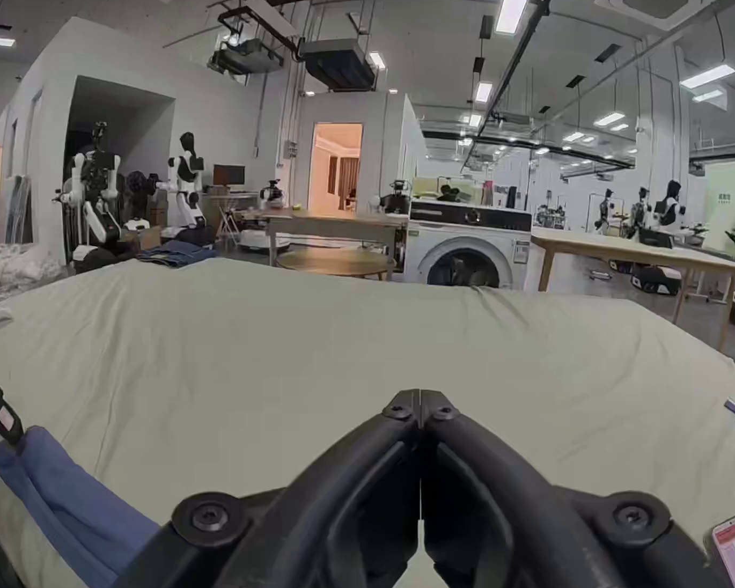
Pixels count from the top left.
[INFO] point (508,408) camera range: 0.39 m
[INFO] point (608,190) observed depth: 4.67 m
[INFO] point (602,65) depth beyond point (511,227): 3.44 m
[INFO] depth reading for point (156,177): 3.53 m
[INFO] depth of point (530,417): 0.37 m
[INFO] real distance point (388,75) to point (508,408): 9.69 m
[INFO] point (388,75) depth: 7.49 m
